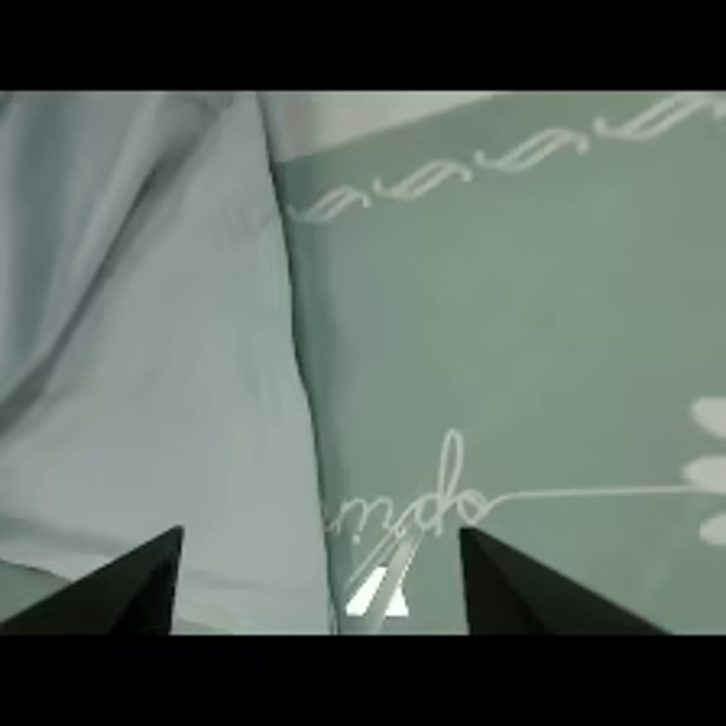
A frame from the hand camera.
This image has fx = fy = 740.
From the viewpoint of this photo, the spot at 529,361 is 24 cm away.
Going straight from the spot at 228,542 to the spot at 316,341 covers 11 cm.
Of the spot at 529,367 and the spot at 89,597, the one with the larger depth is the spot at 529,367.
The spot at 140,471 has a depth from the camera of 35 cm.
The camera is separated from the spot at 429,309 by 25 cm.
